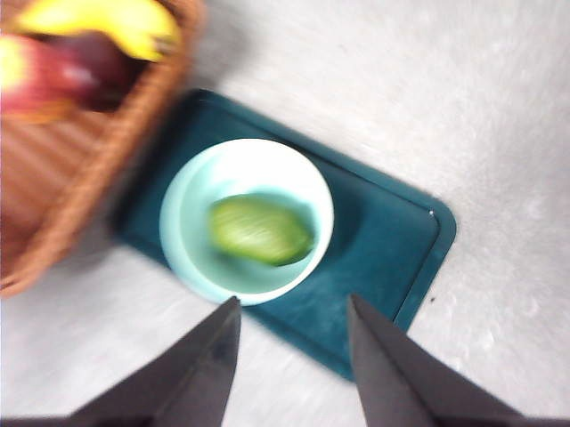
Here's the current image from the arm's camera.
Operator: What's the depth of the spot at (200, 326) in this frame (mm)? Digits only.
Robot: 101
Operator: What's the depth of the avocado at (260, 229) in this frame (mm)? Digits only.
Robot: 287
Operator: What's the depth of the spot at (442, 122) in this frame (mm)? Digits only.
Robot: 337
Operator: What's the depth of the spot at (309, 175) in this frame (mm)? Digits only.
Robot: 285
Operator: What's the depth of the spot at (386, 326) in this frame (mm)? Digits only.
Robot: 99
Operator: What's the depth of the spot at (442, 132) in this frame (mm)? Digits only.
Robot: 336
